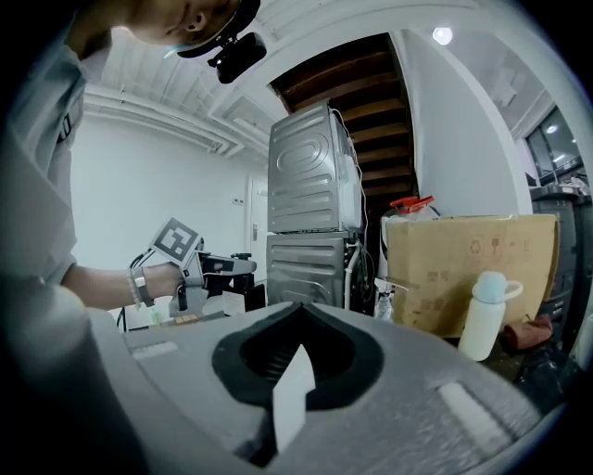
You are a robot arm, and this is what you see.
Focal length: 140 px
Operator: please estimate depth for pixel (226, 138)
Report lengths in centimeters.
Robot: 166.3 centimeters
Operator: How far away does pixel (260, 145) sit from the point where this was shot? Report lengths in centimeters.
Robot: 196.4 centimeters
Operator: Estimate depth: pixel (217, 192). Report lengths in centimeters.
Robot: 200.6 centimeters
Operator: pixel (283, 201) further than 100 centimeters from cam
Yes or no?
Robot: No
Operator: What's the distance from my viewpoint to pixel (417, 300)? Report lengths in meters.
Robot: 0.271 meters
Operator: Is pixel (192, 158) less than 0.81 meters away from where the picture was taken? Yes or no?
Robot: No
